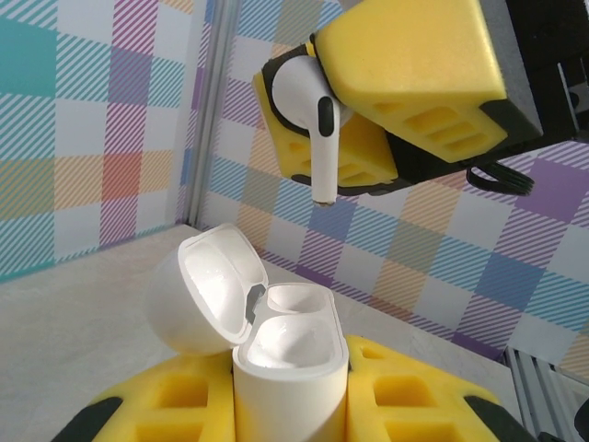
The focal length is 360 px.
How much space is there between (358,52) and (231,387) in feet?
0.220

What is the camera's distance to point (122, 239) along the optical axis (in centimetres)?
73.3

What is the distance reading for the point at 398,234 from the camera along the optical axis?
0.717 meters

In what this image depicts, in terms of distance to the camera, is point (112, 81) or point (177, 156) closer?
point (112, 81)

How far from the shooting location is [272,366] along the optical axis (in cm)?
6.3

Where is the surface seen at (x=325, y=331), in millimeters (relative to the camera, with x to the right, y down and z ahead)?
(7, 22, 72)

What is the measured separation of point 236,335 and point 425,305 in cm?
72.8

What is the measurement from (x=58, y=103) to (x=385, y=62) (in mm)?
594

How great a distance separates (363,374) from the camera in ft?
0.219

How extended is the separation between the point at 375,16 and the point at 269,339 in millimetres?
66

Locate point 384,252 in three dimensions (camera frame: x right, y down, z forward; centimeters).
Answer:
(19.3, 6.2, 73.6)

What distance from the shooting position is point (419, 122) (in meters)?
0.086

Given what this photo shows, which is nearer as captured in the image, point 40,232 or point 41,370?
point 41,370

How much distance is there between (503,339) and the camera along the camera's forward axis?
26.47 inches

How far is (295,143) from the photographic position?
0.300 ft

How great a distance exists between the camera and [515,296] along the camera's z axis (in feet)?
2.133

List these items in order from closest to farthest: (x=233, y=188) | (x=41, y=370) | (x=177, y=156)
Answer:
(x=41, y=370)
(x=177, y=156)
(x=233, y=188)
